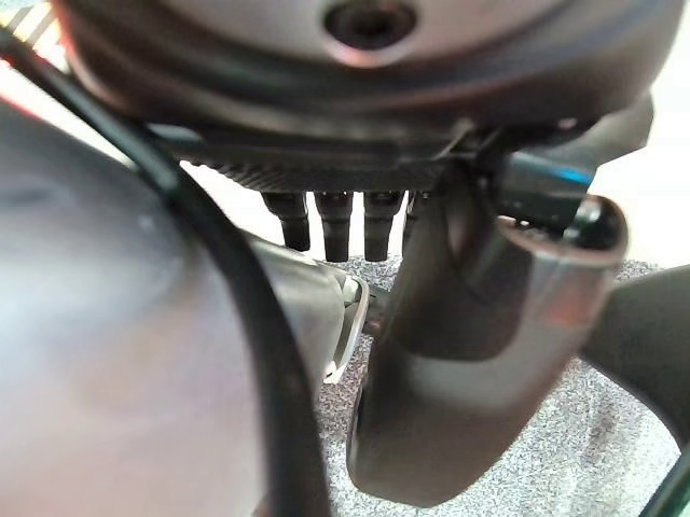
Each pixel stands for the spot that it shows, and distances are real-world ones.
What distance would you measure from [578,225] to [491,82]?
0.032m

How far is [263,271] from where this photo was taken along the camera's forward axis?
0.317 feet

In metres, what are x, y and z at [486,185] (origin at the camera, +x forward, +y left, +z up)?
(0.062, -0.024, 0.017)

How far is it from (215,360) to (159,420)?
0.017 meters

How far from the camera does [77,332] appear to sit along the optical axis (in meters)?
0.070

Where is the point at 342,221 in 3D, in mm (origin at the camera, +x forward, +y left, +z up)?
(161, 9, 26)

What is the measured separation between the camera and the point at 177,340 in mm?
81

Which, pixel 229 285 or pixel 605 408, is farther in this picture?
pixel 605 408

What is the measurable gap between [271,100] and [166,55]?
0.59 inches

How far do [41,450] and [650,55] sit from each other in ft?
0.411

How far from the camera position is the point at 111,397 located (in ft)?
0.240

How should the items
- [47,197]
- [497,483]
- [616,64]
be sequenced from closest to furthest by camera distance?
[616,64] → [47,197] → [497,483]

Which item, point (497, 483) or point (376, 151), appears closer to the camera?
point (376, 151)

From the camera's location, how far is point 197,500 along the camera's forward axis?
0.256 ft

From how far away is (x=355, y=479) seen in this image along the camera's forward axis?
0.429 feet

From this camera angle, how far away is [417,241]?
0.256 feet

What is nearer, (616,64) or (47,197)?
(616,64)

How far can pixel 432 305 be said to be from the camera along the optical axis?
0.074 metres

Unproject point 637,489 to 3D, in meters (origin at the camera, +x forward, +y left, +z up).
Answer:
(0.520, -0.449, -0.349)

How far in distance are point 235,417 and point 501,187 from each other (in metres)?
0.083

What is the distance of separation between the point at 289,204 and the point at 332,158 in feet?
0.222

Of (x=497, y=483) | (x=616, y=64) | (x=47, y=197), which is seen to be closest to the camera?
(x=616, y=64)

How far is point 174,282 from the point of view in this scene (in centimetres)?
8.2
